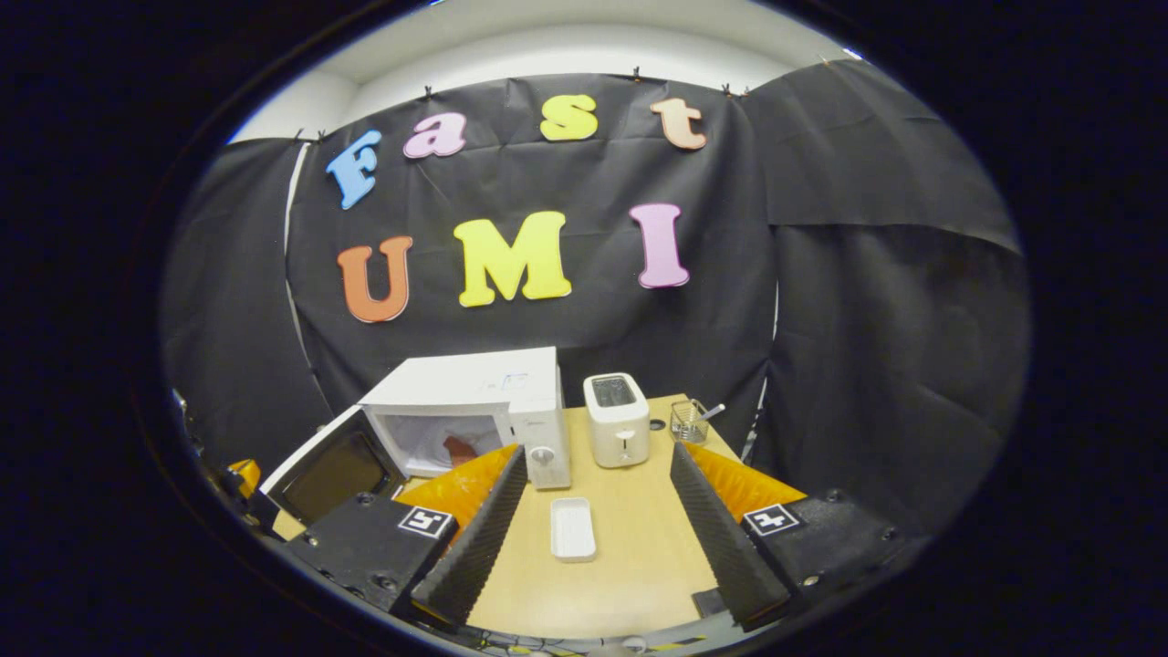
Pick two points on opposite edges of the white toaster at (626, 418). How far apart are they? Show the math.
Physical span ≈ 11.9 cm
Edges: (592, 423), (648, 415)
Span in the image = √((648 - 592)² + (423 - 415)²) = 57 px
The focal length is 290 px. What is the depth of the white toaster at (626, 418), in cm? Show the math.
Depth = focal length × physical span / span in the image = 290 × 11.9 / 57 = 60.5 cm
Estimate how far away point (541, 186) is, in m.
0.819
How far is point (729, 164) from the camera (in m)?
0.795
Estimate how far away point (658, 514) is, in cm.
45.8
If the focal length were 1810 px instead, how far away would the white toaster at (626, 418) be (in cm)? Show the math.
Depth = focal length × physical span / span in the image = 1810 × 11.9 / 57 = 377.9 cm
